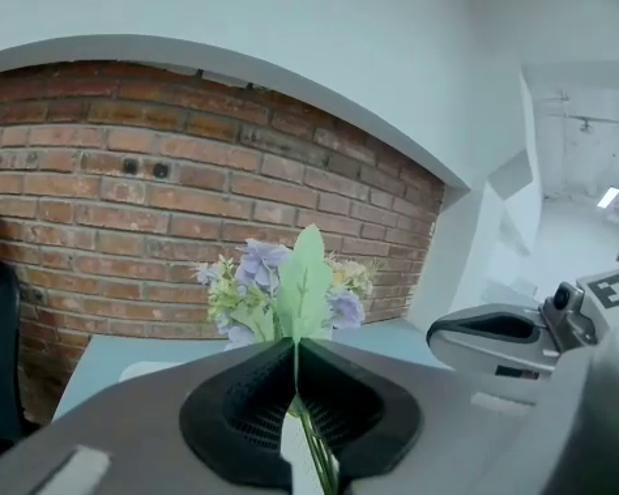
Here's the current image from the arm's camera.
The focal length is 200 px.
Input: Range to the surface at (188, 192) in inches? Format: JSON
Output: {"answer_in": 15.0}
Input: Between the surface at (132, 293) and the surface at (410, 195), which is further from where the shot was taken? Format: JSON
Output: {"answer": "surface at (410, 195)"}
Input: Determine whether the surface at (419, 319) is positioned farther from the camera than the surface at (319, 157). Format: JSON
Output: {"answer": true}
